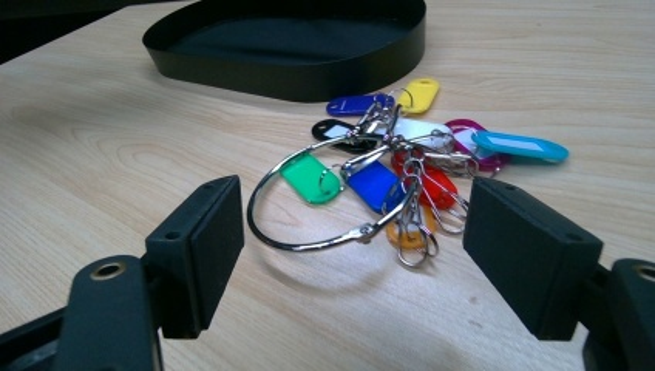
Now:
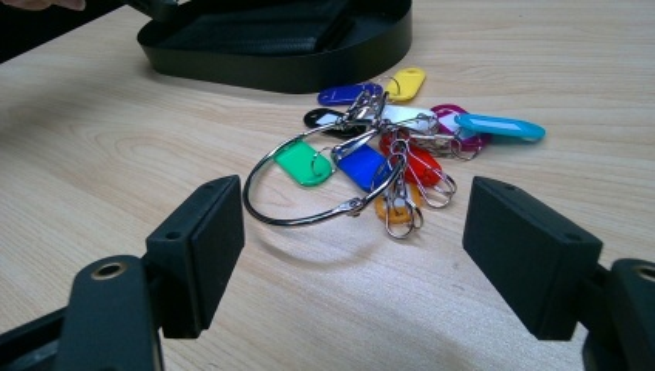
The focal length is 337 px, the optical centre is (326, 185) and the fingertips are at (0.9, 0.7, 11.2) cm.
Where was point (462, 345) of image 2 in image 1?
out of view
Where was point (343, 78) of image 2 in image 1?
[354, 87]
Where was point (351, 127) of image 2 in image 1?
[361, 141]
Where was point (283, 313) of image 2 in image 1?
[287, 345]
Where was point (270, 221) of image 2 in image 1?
[275, 244]
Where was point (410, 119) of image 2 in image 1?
[424, 136]
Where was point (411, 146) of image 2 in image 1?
[426, 165]
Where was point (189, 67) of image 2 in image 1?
[194, 71]
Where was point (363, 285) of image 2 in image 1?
[374, 317]
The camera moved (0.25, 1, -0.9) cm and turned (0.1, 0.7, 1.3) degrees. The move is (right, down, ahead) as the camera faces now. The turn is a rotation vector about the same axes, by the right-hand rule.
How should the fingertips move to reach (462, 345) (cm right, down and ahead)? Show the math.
Same point in image 1: out of view, so can't triangulate
Depth by eye ~ 11.8 cm
Right of the camera = (x - centre x) * depth / focal length = (462 - 326) * 11.8 / 337 = 4.8 cm
Down from the camera = (y - centre y) * depth / focal length = (345 - 185) * 11.8 / 337 = 5.6 cm
Offset = (right, down, depth) - fingertips = (4.8, 5.6, 11.8) - (0.9, 0.7, 11.2) = (3.9, 4.9, 0.6) cm
Between the fingers? no
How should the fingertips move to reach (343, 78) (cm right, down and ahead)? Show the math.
Same point in image 1: (354, 87)
Lens distortion: small
With the camera's turn undone = (354, 87) rotated by (-0.1, -0.7, -1.3) degrees = (348, 87)
Shift in y = 87 - 78 = 9 px, too small to triangulate
Depth by eye ~ 24.8 cm
Right of the camera = (x - centre x) * depth / focal length = (343 - 326) * 24.8 / 337 = 1.3 cm
Down from the camera = (y - centre y) * depth / focal length = (78 - 185) * 24.8 / 337 = -7.9 cm
Offset = (right, down, depth) - fingertips = (1.3, -7.9, 24.8) - (0.9, 0.7, 11.2) = (0.4, -8.6, 13.6) cm
Between the fingers? no
